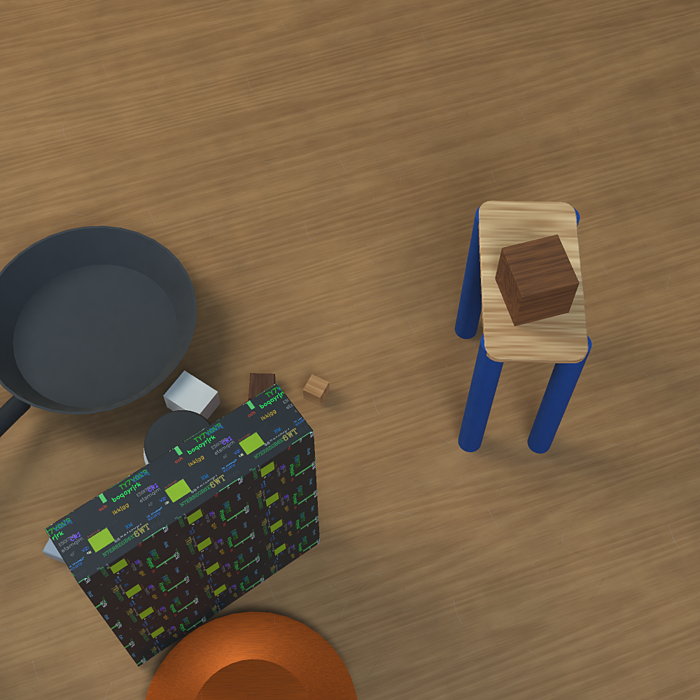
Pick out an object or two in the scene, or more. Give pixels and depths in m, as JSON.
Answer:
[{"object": "pan", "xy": [91, 321], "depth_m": 1.292}, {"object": "cube", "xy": [316, 390], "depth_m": 1.234}]

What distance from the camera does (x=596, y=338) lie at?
1.290 meters

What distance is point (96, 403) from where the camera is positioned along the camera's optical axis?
4.081 ft

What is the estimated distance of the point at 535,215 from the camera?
3.582 ft

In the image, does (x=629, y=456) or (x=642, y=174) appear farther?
(x=642, y=174)

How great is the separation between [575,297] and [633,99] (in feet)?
1.690

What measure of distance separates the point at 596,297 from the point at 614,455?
199 mm

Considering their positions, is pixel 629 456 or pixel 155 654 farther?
pixel 629 456

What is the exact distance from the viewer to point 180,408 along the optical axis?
47.98 inches

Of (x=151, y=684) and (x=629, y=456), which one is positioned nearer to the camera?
(x=151, y=684)

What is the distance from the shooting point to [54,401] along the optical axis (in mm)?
1245

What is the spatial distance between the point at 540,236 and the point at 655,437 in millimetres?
296

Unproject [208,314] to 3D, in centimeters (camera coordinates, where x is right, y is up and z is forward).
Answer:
(-16.3, 4.1, 130.2)

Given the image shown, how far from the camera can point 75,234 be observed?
1.304 metres

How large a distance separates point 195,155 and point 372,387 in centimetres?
38.9

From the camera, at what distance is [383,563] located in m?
1.165

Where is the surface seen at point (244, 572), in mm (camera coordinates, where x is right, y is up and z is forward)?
(-102, -216, 1094)

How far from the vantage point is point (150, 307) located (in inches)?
51.23
